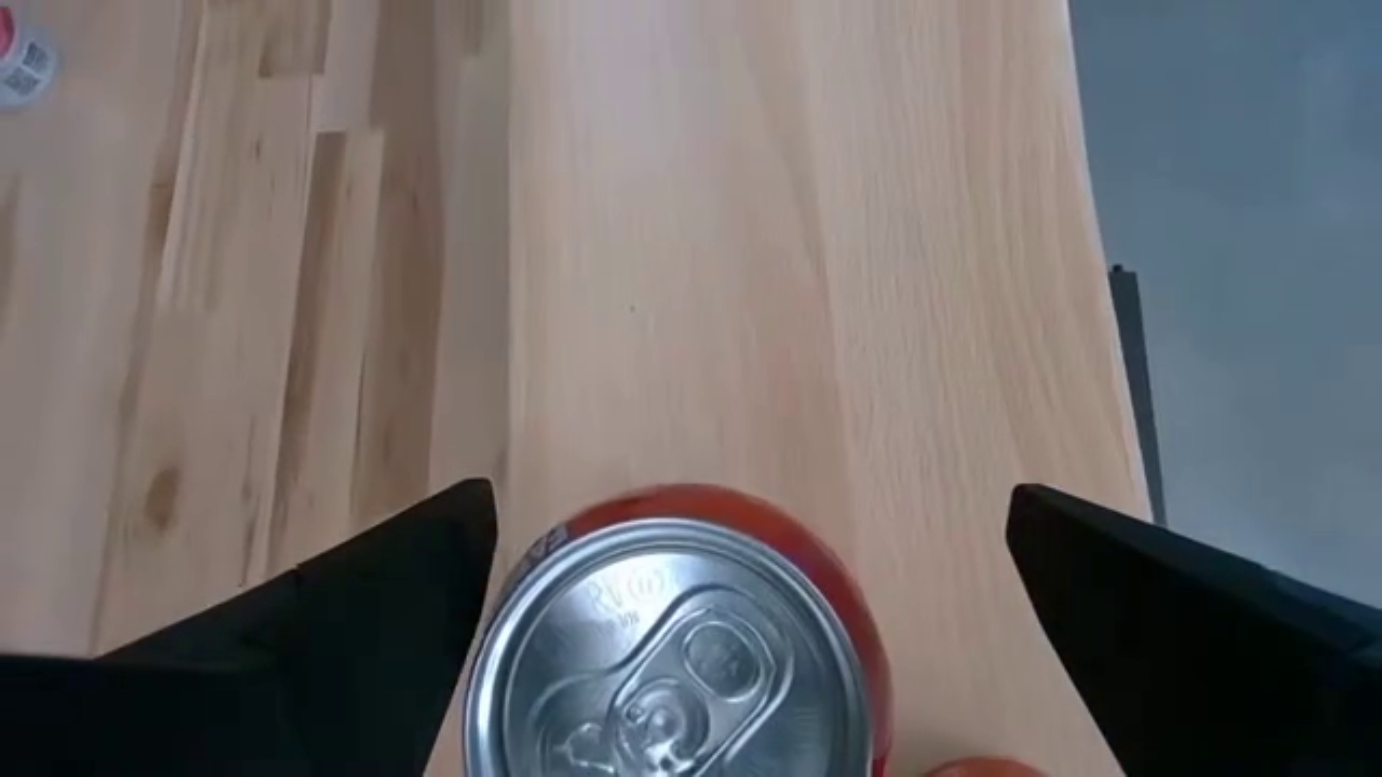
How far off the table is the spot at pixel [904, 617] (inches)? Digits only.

0.0

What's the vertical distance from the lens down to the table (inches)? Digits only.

8.6

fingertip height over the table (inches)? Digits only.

4.3

